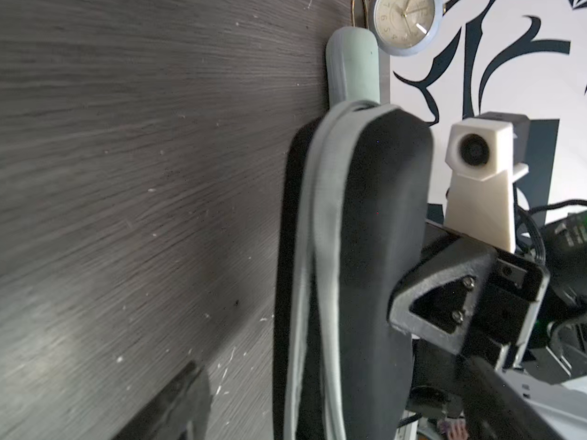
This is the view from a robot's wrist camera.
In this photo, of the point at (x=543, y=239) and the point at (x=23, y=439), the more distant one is the point at (x=543, y=239).
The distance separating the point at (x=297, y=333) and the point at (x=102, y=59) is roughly 12.1 centimeters.
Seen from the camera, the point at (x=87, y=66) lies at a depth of 12.1 centimeters.
